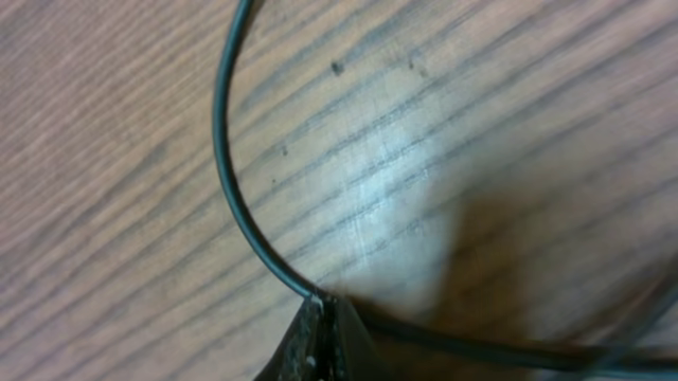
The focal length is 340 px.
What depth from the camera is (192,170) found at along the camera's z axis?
0.10m

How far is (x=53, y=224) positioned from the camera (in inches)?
4.62

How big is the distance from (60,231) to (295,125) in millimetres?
91

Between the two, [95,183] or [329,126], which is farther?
[95,183]

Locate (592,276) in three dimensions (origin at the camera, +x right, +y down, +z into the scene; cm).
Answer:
(5.6, 1.9, 7.4)

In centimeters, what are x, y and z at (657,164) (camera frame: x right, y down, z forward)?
(6.7, -0.5, 7.1)

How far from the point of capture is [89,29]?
0.12m

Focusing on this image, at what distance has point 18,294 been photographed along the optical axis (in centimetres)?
12.1

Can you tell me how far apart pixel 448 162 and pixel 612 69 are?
0.130 ft

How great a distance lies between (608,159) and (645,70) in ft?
0.07

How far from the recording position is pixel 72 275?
11.4 centimetres

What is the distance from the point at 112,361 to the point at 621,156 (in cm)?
15.1

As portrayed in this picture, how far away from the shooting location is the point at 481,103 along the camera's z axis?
81 millimetres

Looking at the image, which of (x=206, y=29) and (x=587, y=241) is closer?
(x=587, y=241)

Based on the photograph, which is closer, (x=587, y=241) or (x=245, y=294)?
(x=587, y=241)

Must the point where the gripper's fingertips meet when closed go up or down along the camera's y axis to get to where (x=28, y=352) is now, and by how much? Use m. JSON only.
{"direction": "down", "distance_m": 0.022}

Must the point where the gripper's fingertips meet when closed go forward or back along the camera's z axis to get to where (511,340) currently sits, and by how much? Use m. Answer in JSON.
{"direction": "back", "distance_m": 0.017}

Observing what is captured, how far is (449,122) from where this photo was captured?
83mm

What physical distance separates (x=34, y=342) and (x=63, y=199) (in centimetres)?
5.1

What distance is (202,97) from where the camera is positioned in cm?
10.2

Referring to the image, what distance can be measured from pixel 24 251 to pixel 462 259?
0.15m

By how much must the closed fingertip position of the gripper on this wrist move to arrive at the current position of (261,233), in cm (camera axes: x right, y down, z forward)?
(-2.1, -2.3, 0.1)

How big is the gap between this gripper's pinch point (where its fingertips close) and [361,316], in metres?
0.01

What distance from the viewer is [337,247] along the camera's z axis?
90 mm

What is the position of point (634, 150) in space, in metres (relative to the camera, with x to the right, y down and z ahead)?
(0.064, -0.008, 0.073)
